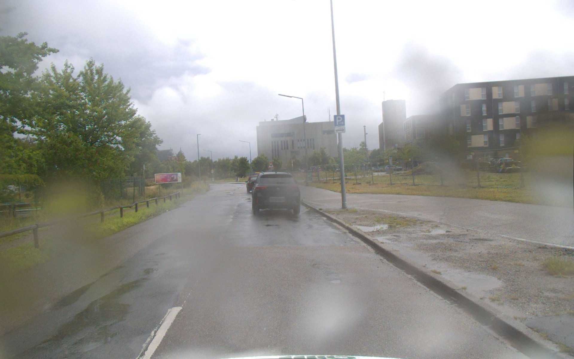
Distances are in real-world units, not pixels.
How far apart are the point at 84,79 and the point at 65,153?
11066 millimetres

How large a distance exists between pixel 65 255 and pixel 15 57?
10615 millimetres

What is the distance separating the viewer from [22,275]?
27.5ft

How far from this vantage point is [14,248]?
1117 cm

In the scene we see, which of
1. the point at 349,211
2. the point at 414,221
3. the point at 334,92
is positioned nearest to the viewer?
the point at 414,221

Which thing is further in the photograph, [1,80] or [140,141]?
[140,141]

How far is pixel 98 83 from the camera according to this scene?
31.9m

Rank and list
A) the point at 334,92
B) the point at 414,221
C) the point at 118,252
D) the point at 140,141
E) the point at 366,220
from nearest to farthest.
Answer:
the point at 118,252 < the point at 414,221 < the point at 366,220 < the point at 334,92 < the point at 140,141

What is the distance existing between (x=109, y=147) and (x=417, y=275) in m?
29.9

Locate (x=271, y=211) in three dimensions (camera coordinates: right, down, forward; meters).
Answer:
(-0.73, 1.19, 17.23)

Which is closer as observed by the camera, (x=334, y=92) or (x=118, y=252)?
(x=118, y=252)

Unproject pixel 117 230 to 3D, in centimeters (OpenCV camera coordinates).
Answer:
(-519, 154, 1444)

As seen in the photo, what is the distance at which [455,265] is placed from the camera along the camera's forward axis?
23.6 ft

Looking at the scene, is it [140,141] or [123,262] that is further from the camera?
[140,141]

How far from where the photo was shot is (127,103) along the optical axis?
115 feet

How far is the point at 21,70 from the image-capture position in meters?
18.8

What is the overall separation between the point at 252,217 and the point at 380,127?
5837mm

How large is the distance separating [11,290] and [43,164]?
19112 mm

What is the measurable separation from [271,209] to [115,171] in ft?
56.1

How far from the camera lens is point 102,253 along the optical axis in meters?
9.91

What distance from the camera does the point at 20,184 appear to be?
16.1 meters

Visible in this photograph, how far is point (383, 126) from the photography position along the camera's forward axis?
1828 centimetres

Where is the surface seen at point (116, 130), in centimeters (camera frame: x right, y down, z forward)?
(-1257, -316, 3469)
